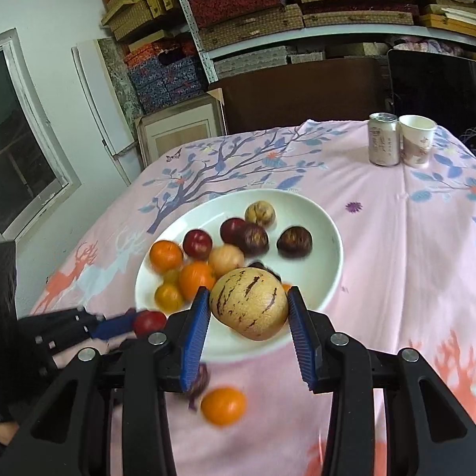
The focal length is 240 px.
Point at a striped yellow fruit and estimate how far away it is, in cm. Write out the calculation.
Location: (249, 300)
Opposite edges: (217, 280), (285, 322)
Span in pixels = sqrt((285 - 217)**2 + (322 - 280)**2) = 80 px
Physical span ~ 3.8 cm
Distance = focal length * physical span / span in pixels = 240 * 3.8 / 80 = 11.4 cm
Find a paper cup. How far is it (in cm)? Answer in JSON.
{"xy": [416, 129], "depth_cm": 31.2}
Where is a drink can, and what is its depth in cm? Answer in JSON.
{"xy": [382, 123], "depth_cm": 34.8}
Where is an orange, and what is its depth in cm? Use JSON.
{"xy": [222, 407], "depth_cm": 16.3}
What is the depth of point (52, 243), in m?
1.00
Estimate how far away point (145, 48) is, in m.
1.15
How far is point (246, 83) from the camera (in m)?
1.09
